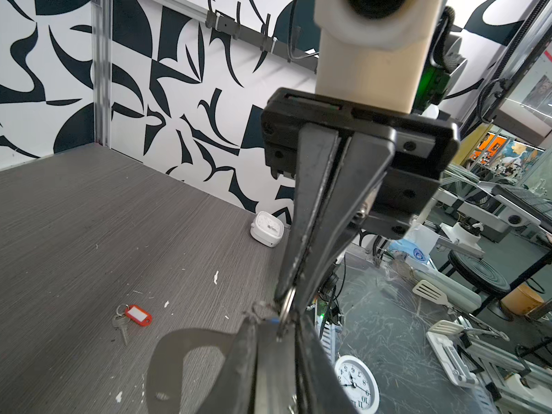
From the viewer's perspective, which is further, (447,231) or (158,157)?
(447,231)

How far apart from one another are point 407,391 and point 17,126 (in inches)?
41.08

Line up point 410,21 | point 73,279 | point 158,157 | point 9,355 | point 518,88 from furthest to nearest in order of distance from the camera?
point 158,157
point 518,88
point 73,279
point 9,355
point 410,21

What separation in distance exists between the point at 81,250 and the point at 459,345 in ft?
2.969

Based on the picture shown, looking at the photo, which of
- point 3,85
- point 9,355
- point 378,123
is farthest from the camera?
point 3,85

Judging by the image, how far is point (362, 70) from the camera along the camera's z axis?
10.5 centimetres

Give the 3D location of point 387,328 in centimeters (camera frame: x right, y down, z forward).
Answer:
(27.2, 27.6, 57.5)

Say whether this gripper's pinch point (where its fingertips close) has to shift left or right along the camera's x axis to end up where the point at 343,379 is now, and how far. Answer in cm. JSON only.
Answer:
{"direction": "right", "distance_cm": 2.0}

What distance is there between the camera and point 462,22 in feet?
1.718

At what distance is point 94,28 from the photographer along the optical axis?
63.9 cm

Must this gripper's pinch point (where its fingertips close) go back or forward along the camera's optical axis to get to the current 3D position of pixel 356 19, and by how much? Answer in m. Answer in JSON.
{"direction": "back", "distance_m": 0.025}

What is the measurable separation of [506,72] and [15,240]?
41.96 inches

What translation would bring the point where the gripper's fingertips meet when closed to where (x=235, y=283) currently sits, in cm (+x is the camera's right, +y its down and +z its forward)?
(-8.9, 11.2, 42.9)

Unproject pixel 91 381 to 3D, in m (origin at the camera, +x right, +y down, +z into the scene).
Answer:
(-0.250, 0.220, 0.320)

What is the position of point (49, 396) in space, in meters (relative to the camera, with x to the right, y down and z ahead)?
(-0.283, 0.220, 0.296)

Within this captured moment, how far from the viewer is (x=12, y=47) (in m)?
0.497

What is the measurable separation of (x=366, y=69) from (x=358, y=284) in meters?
0.648

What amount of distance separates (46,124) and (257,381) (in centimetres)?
88.1

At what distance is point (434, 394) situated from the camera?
0.484 meters

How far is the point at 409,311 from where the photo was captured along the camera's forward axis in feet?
2.138

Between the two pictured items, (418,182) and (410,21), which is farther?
(418,182)

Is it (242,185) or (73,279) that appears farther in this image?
(242,185)

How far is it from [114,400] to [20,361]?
0.435 feet

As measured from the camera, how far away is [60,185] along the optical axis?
1.856 feet

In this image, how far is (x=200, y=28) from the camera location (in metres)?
0.619

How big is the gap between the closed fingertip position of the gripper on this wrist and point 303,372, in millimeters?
36

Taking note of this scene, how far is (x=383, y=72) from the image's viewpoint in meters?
0.102
